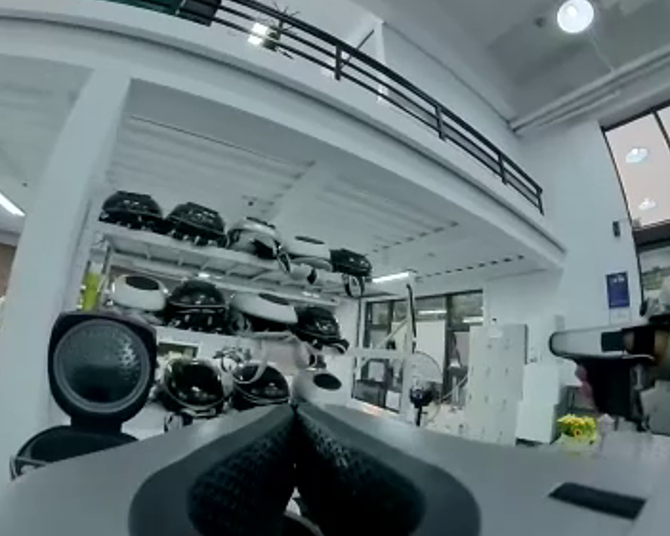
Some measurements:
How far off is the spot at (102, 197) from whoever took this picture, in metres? About 1.07 metres.
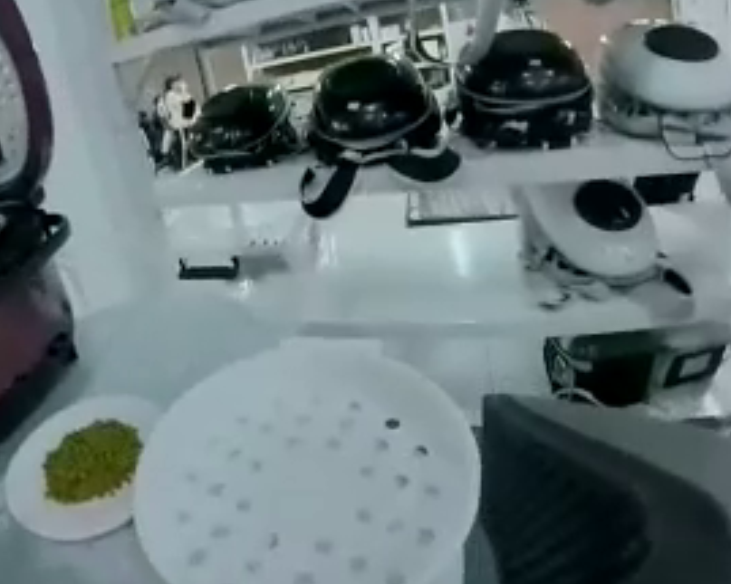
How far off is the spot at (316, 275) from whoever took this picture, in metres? About 1.39 metres.
